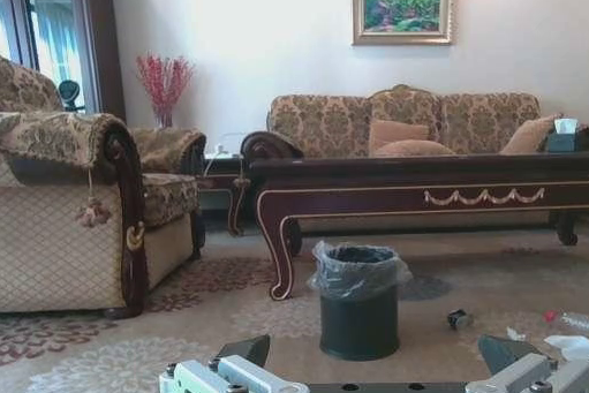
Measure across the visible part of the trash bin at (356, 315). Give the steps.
True span ≈ 34.2 cm
Opposite edges: (352, 360), (363, 245)
Span in pixels = √((363 - 352)² + (360 - 245)²) = 116 px
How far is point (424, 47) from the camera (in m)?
3.62
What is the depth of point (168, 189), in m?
1.75
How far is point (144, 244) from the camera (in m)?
1.64
